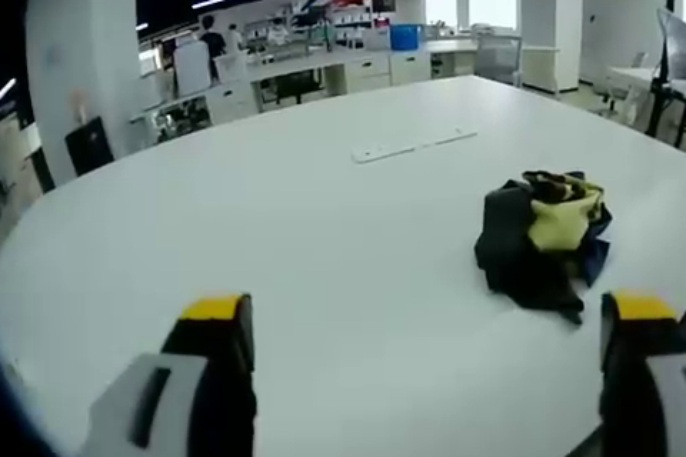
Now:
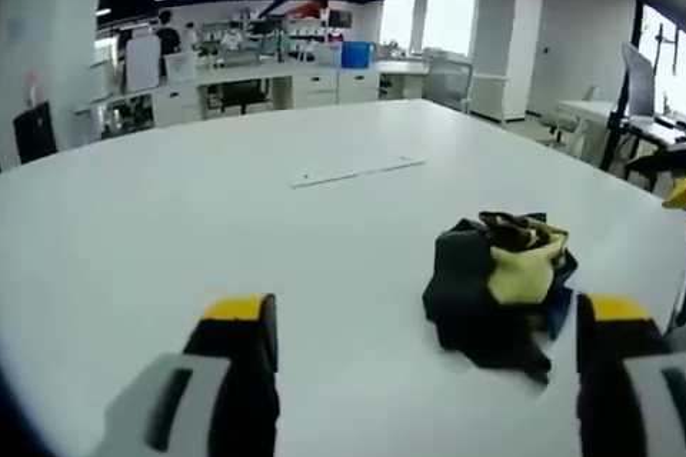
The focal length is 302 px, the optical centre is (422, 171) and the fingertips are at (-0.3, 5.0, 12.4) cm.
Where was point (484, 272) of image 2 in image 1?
[525, 223]
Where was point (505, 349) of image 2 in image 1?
[543, 290]
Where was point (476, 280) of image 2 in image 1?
[519, 231]
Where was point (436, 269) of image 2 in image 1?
[485, 223]
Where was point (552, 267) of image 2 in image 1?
[587, 219]
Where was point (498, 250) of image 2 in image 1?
[537, 203]
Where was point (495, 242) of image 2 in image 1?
[535, 196]
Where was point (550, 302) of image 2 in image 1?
[585, 250]
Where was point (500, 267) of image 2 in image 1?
[540, 218]
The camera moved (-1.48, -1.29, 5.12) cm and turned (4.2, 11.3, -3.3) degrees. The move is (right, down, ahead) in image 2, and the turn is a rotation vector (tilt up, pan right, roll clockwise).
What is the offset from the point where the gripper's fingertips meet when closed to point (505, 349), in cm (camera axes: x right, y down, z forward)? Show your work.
Match in image 1: (543, 290)
Lens distortion: too large to triangulate
Depth by eye ~ 25.0 cm
Right of the camera ~ 8.0 cm
Down from the camera ~ 17.4 cm
From the fingertips = (right, down, depth) - fingertips = (8.0, 17.4, 25.0) - (-0.3, 5.0, 12.4) = (8.3, 12.4, 12.6) cm
Between the fingers? no
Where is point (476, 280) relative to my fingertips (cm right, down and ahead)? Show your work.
Match in image 1: (519, 231)
Lens distortion: too large to triangulate
Depth by eye ~ 27.1 cm
Right of the camera ~ 5.1 cm
Down from the camera ~ 10.4 cm
From the fingertips = (right, down, depth) - fingertips = (5.1, 10.4, 27.1) - (-0.3, 5.0, 12.4) = (5.4, 5.4, 14.7) cm
Between the fingers? no
